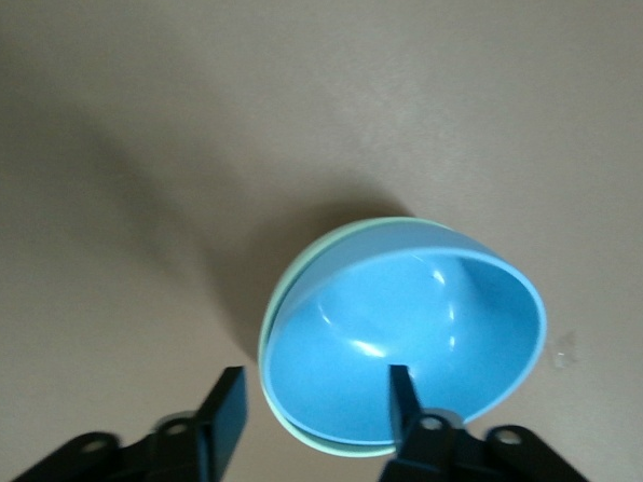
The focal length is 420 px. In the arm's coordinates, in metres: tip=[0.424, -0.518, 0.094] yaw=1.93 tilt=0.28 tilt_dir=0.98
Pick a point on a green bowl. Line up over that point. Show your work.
Green bowl: at (272, 312)
Going straight down, the gripper lands at: (299, 280)
Offset right in the picture ≈ -0.016 m
Offset up in the picture ≈ 0.009 m, ignoring height (the point only appears below the landing spot because of the viewpoint)
Picture right, in the arm's axes = (cos(yaw), sin(yaw)) = (cos(1.93), sin(1.93)) = (-0.352, 0.936)
Picture up, in the arm's axes = (-sin(yaw), cos(yaw)) = (-0.936, -0.352)
Move = offset right · picture right + offset up · picture up = -0.016 · (-0.352, 0.936) + 0.009 · (-0.936, -0.352) = (-0.003, -0.018) m
Target = tip + move = (0.424, -0.518) + (-0.003, -0.018) = (0.421, -0.536) m
Length of the move = √((-0.003)² + (-0.018)²) = 0.018 m
Lined up already (within 0.02 m)? 0.018 < 0.02, so yes
